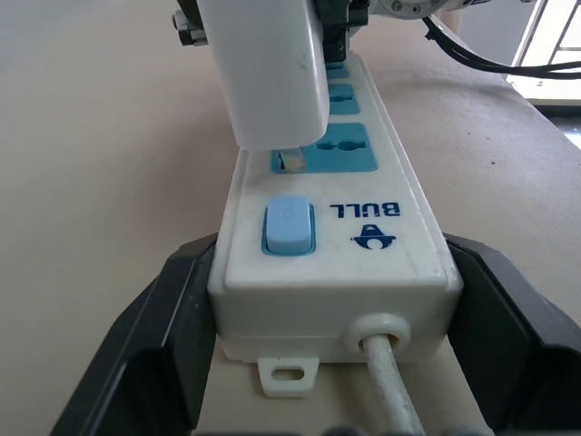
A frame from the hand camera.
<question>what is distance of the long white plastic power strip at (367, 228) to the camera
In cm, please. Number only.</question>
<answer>9.0</answer>
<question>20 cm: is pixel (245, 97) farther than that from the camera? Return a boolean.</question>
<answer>false</answer>
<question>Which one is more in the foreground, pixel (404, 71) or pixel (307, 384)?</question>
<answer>pixel (307, 384)</answer>
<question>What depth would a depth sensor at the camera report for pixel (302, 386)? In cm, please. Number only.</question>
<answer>9.1</answer>
